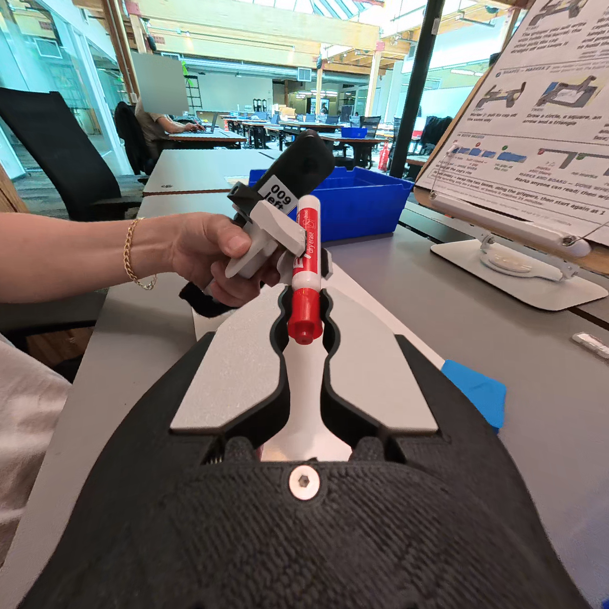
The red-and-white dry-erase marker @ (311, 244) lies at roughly 15.5 cm from the camera.
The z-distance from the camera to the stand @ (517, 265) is 43.2 cm.
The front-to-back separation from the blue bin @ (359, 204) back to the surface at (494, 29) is 448.1 cm.
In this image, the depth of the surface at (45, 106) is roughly 108.7 cm.
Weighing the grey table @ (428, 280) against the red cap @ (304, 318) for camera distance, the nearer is the red cap.
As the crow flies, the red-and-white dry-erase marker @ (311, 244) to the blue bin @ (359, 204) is 37.4 cm.
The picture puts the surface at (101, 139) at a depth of 489.5 cm.
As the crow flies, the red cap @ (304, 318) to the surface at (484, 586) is 9.7 cm.
